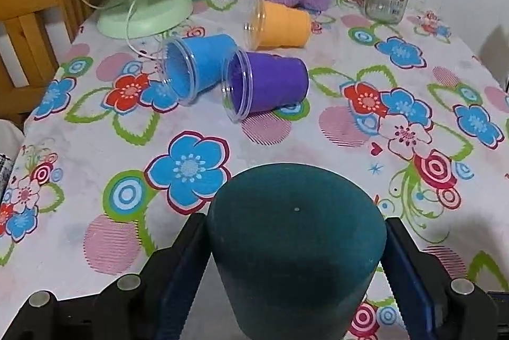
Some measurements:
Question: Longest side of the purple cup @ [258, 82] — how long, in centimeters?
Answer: I'd put the purple cup @ [258, 82] at 10.1 cm.

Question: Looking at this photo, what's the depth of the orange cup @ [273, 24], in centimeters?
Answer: Its depth is about 41.0 cm.

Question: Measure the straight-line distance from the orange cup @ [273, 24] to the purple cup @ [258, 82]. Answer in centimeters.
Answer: Looks like 13.5 cm.

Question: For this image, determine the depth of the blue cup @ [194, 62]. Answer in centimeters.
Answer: Roughly 32.2 cm from the viewpoint.

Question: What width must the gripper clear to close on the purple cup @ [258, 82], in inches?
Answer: Roughly 2.4 in.

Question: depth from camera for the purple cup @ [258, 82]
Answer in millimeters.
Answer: I'd estimate 313 mm.

